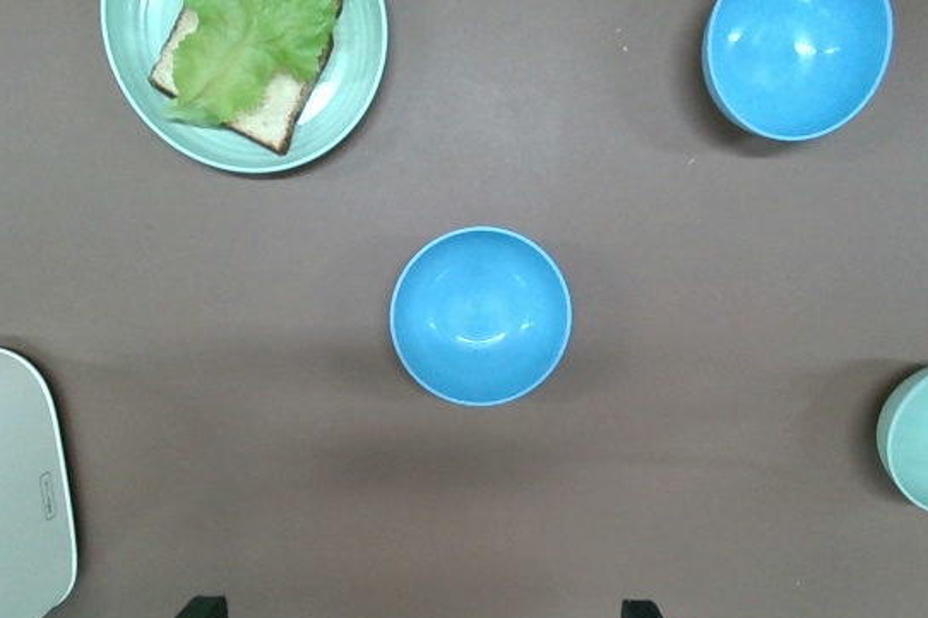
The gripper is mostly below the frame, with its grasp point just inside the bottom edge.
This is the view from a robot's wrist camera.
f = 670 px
Query: How much should the hand move in the plane normal to the approach direction to point right at the blue bowl @ 481,300? Answer in a sentence.
Result: For the TCP to aim directly at the blue bowl @ 481,300, the required in-plane correction is 2.0 cm to the right and 8.0 cm up.
Query: Estimate how much forward motion is left before the fingertips draw level with the blue bowl @ 481,300. Answer in a sentence.
Result: Counting only the direction the gripper points, the blue bowl @ 481,300 is ahead of the jaw tips by 37.7 cm.
